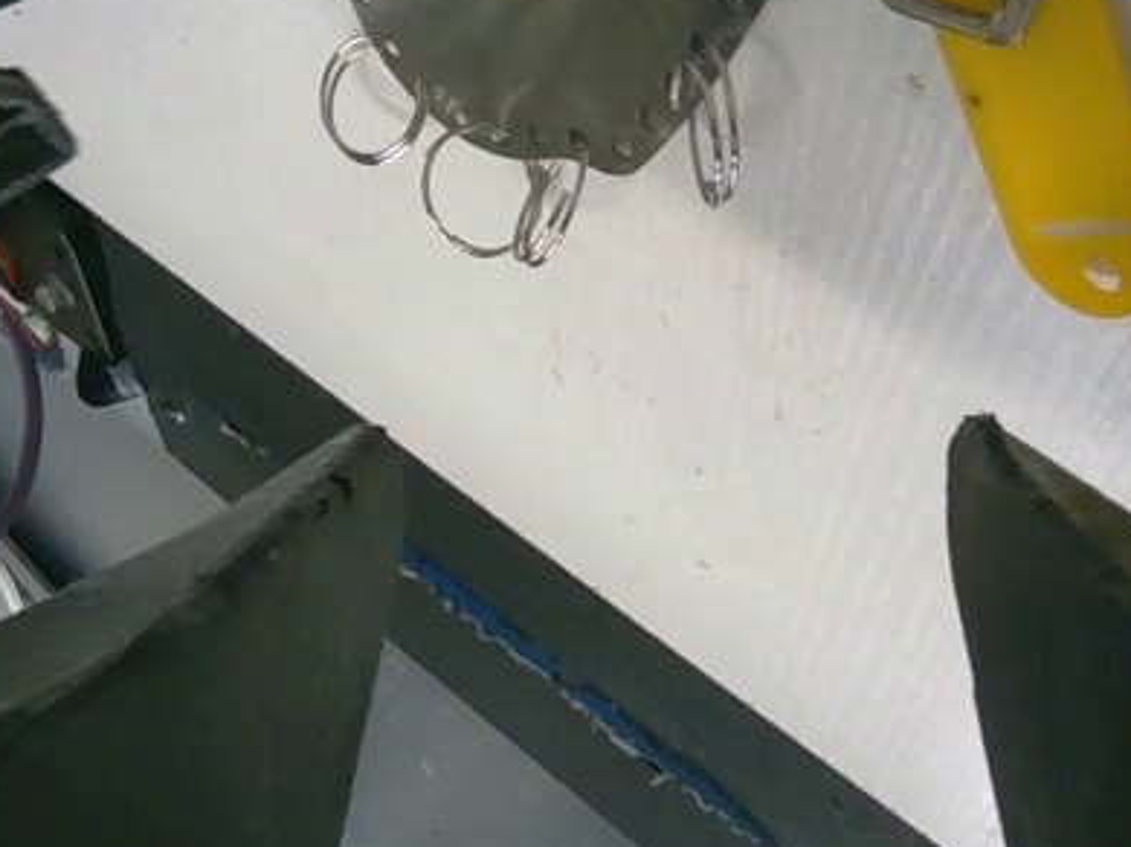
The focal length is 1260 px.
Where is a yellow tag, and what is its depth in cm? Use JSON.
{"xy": [1045, 91], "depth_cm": 14.1}
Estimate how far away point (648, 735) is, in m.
0.33
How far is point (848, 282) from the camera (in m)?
0.19
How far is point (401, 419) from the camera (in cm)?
31.3
